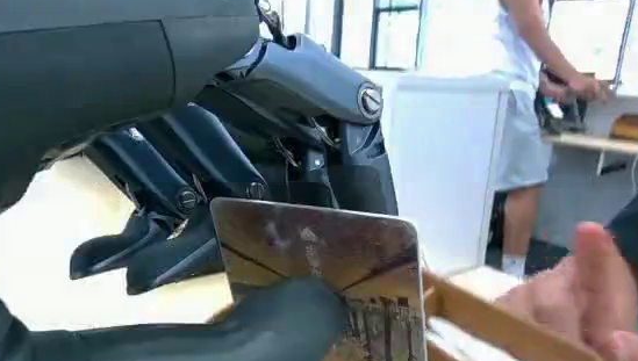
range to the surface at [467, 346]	0.231 meters
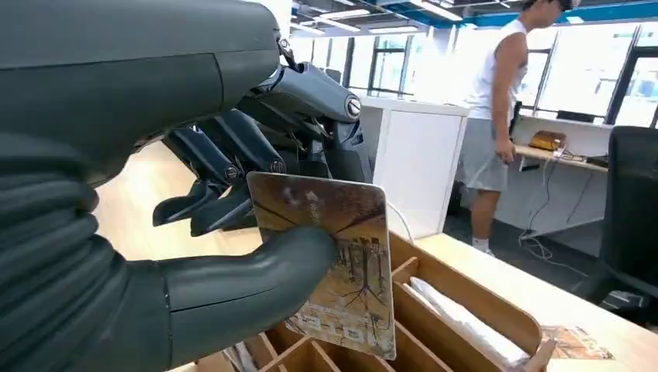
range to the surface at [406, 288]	0.240 meters
